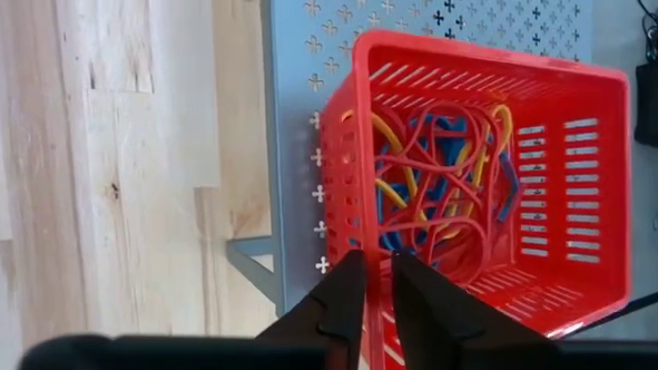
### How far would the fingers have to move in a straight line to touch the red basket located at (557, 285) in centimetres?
It measures 14.0 centimetres.

